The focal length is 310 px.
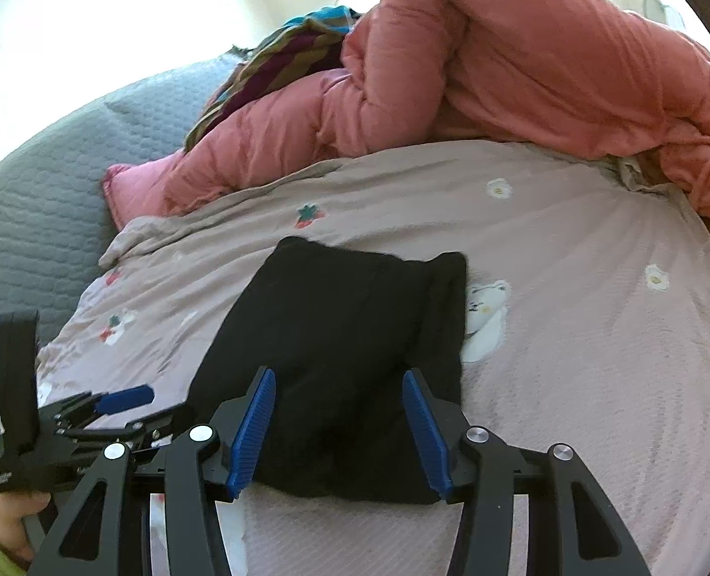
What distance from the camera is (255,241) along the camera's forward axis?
1.468 ft

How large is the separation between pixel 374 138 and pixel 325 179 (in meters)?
0.113

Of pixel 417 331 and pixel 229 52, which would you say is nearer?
pixel 417 331

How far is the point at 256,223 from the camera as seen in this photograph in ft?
1.648

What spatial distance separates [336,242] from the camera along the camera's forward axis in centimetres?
37.4

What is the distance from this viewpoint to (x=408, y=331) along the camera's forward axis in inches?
8.52

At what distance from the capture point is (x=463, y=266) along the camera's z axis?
0.260 meters

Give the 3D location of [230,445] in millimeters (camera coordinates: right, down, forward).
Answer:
(-34, 44, 72)

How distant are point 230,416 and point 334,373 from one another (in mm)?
114

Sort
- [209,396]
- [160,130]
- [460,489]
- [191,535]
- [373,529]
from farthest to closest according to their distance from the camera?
[160,130] → [209,396] → [373,529] → [460,489] → [191,535]

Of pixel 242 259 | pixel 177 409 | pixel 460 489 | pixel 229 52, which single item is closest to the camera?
pixel 460 489

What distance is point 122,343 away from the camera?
399 mm

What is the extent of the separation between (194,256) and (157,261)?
0.493ft

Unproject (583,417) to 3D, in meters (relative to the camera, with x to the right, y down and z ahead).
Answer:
(0.156, 0.084, 0.149)

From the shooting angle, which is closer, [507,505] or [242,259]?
[507,505]

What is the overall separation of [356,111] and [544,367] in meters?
0.444

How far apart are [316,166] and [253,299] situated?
33.3cm

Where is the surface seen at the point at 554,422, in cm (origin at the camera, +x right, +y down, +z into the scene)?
(13.5, 8.7, 15.7)

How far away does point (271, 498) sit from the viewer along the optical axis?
173 mm

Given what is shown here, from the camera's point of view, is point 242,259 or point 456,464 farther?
point 242,259

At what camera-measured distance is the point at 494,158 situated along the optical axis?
1.286 feet

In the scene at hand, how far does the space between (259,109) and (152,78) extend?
102.7 cm

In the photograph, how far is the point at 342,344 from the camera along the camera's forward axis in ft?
0.690
